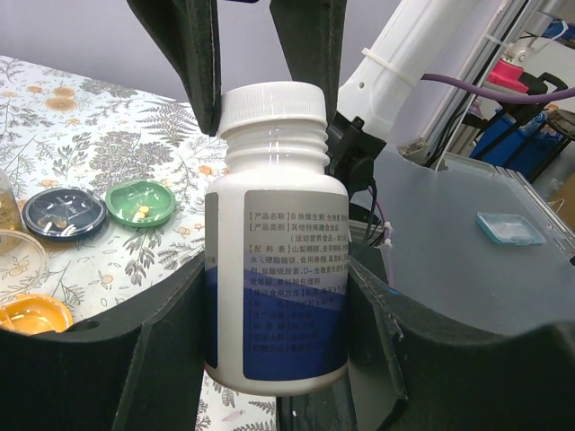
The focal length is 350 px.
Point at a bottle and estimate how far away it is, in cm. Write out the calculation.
Position in the image: (276, 213)
Edges: (276, 83), (276, 395)
Span in the image = 395 - 83 = 312 px
Physical span: about 9.2 cm
Distance = focal length * physical span / span in the image = 350 * 9.2 / 312 = 10.3 cm
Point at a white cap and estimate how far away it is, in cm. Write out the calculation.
Position in the image: (288, 99)
Edges: (222, 112), (324, 100)
Span in the image = sqrt((324 - 222)^2 + (112 - 100)^2) = 103 px
Physical span: about 3.4 cm
Distance = focal length * physical span / span in the image = 350 * 3.4 / 103 = 11.6 cm
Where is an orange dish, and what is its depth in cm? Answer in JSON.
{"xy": [32, 314], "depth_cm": 28.0}
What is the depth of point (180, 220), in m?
0.41
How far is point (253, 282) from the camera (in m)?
0.10
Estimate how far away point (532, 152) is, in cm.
215.2
